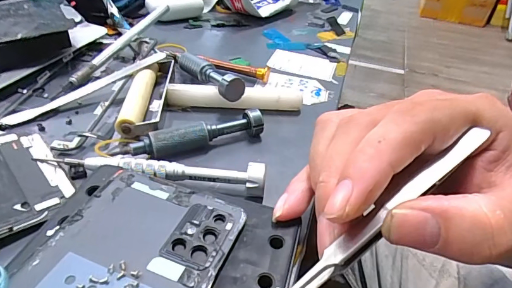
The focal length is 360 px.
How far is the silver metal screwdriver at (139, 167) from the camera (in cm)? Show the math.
Edge pixels: (33, 159), (265, 170)
True size across the view ≈ 12.7 cm
Size in the image = sqrt((265 - 33)^2 + (170 - 159)^2) = 232 px
Distance from the camera = focal length * true size / size in the image = 360 * 12.7 / 232 = 19.7 cm
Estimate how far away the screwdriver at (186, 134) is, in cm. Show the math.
Edge pixels: (111, 154), (264, 120)
True size across the view ≈ 9.8 cm
Size in the image = sqrt((264 - 111)^2 + (154 - 120)^2) = 157 px
Distance from the camera = focal length * true size / size in the image = 360 * 9.8 / 157 = 22.5 cm
